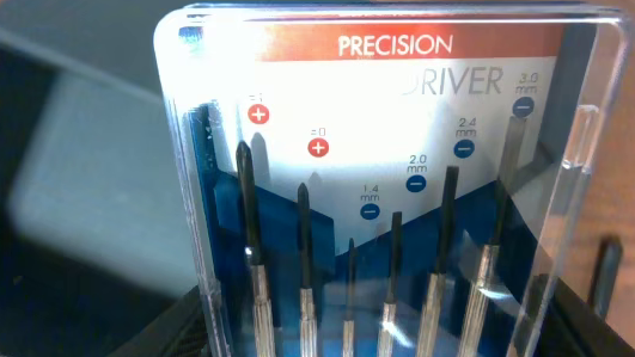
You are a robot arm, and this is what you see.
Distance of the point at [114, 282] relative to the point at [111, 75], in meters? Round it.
0.16

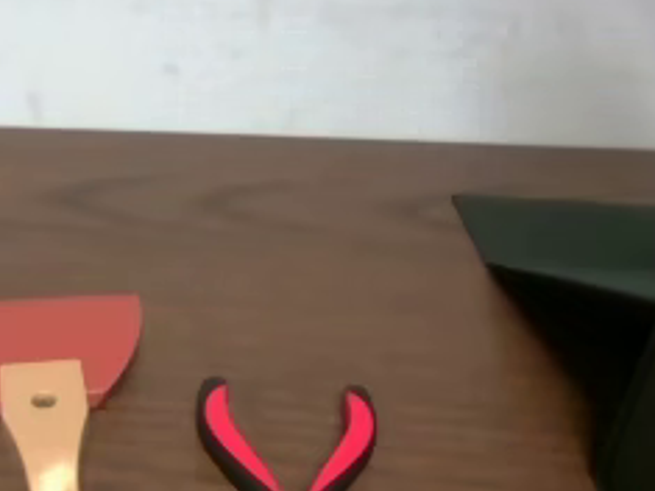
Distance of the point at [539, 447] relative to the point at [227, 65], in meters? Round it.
0.33

